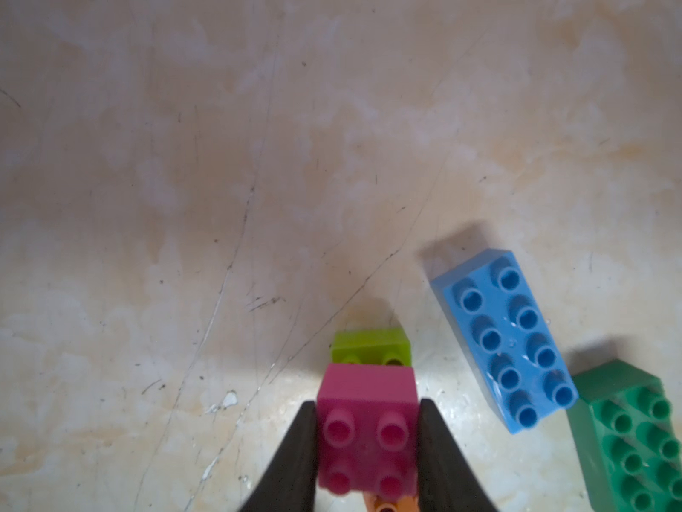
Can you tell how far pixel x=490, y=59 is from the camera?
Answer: approximately 121 millimeters
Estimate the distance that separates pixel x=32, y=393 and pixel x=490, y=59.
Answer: approximately 245 millimeters
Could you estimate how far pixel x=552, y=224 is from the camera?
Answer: approximately 124 millimeters
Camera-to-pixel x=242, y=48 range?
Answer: approximately 126 millimeters
